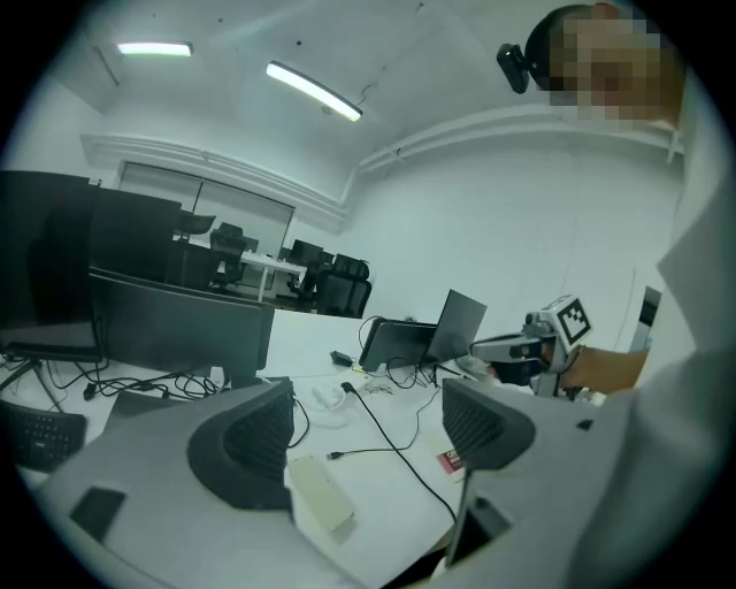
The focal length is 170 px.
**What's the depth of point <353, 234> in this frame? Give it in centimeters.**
316.4 centimeters

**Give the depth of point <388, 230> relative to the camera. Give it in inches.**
95.6 inches

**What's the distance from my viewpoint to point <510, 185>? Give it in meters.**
1.197 meters

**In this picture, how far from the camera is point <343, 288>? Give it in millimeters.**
1453 millimeters

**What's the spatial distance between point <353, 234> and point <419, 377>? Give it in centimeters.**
288.1 centimeters

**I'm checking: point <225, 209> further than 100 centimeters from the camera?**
yes

